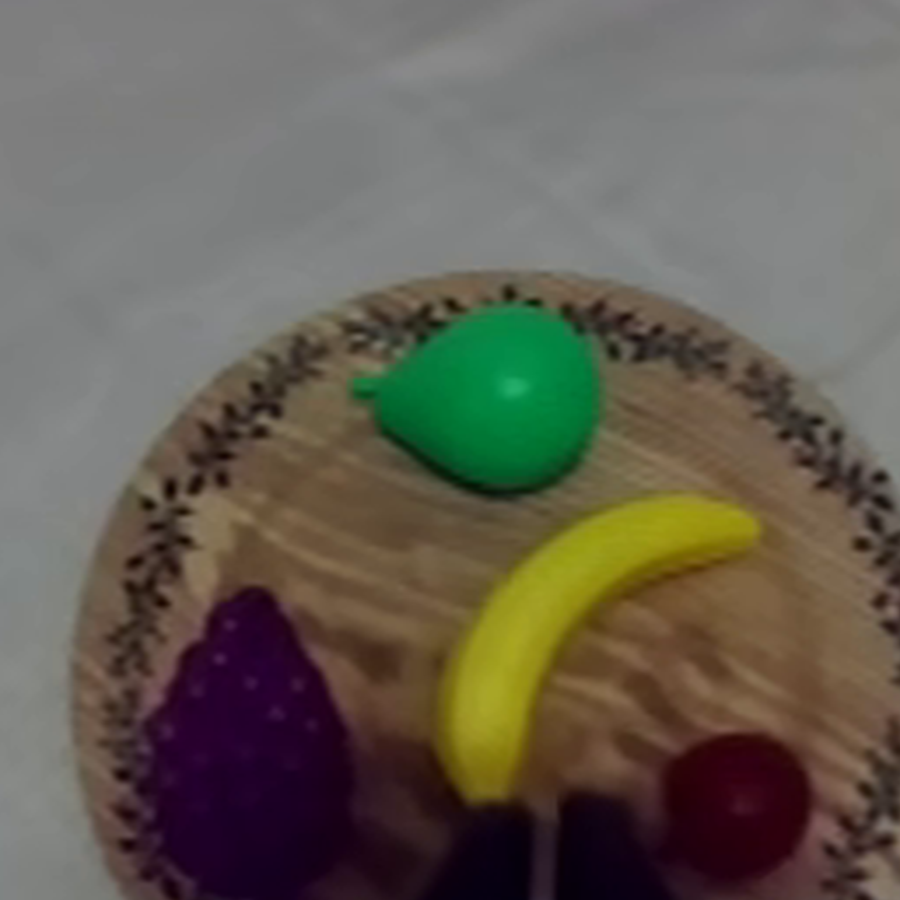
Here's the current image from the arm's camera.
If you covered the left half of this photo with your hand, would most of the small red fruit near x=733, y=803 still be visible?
yes

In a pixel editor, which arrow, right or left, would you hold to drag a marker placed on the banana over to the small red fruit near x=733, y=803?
right

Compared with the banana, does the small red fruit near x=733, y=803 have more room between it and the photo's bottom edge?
no

